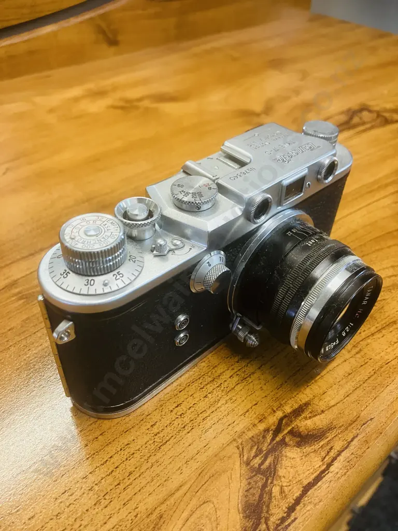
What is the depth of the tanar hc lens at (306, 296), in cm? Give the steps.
Edges: (252, 251), (357, 331)
True size ≈ 4.6 cm
Size in pixels = √((357 − 252)² + (331 − 251)²) = 132 px
Focal length ≈ 430 px
Distance from the camera = focal length × true size / size in pixels = 430 × 4.6 / 132 = 15.0 cm
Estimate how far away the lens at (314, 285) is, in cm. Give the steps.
Edges: (244, 248), (355, 334)
True size ≈ 4.9 cm
Size in pixels = √((355 − 244)² + (334 − 248)²) = 140 px
Distance from the camera = focal length × true size / size in pixels = 430 × 4.9 / 140 = 15.1 cm
